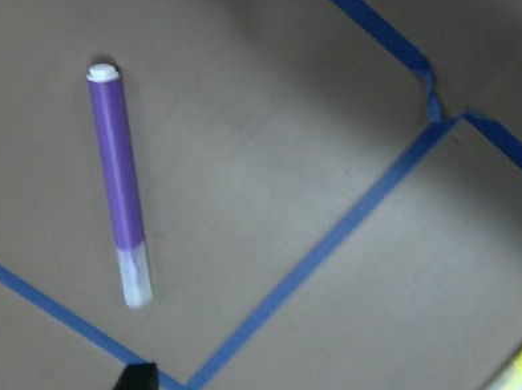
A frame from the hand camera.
Which way and how far, horizontally and vertically, to line the fingers up with the purple pen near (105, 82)?
Left: 10.9 cm and up: 7.5 cm.

I need the approach-axis distance from the fingertips to the purple pen.
Approx. 14.9 cm.

